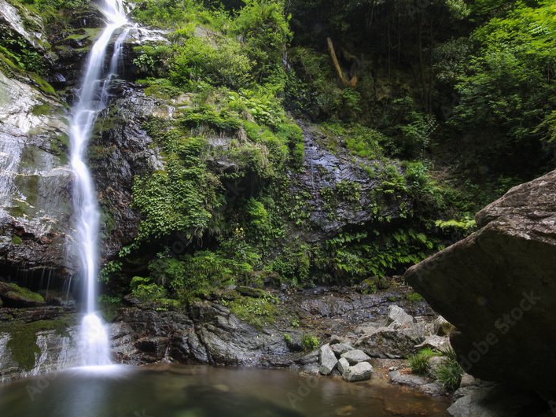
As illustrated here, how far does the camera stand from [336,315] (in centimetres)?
871

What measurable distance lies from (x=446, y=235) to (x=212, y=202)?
26.5 feet

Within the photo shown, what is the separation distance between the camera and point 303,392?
17.1 ft

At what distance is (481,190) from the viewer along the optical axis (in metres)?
11.9

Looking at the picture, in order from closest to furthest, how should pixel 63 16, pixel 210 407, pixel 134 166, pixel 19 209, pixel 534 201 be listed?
pixel 534 201 → pixel 210 407 → pixel 19 209 → pixel 134 166 → pixel 63 16

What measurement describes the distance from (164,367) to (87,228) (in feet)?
14.0

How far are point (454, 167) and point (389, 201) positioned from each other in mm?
3764

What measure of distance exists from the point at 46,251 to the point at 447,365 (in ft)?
28.0

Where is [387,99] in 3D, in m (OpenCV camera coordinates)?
(5.35, -5.30, 15.95)

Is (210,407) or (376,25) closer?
(210,407)

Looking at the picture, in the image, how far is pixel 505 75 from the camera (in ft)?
37.5

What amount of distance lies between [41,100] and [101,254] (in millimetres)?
5793

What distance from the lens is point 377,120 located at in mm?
15510

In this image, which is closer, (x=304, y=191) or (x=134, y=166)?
(x=134, y=166)

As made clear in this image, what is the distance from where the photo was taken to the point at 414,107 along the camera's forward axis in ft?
49.7

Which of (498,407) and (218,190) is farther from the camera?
(218,190)

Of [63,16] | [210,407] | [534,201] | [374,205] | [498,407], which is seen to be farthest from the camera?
[63,16]

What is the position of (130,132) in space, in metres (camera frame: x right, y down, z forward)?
(-4.52, -2.30, 9.67)

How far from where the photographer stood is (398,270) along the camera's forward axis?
10.6 metres

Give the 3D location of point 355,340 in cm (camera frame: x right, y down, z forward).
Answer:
(178, 304, 711)

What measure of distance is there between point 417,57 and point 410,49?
0.59m

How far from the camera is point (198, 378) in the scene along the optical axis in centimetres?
581

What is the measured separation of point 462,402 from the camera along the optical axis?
13.3 feet
